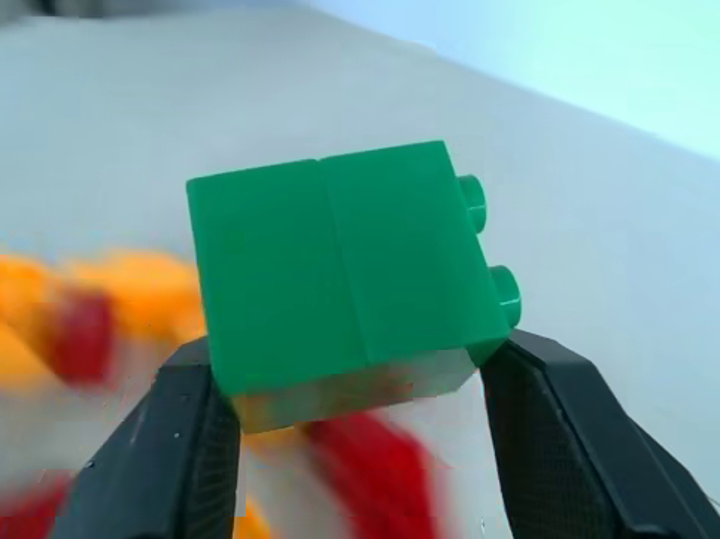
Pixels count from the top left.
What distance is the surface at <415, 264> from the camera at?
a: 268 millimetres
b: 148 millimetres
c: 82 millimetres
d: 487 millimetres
c

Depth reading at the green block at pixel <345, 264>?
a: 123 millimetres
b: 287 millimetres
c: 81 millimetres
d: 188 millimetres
c

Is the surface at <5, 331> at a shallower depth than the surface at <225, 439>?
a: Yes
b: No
b

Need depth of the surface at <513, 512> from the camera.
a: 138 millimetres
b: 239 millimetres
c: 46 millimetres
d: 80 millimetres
d

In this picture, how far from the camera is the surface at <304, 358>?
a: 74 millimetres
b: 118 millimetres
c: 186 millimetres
a

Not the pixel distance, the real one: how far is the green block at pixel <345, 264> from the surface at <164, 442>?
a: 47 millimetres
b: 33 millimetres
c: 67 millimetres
b

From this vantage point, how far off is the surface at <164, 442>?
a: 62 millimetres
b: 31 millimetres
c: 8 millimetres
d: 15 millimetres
a

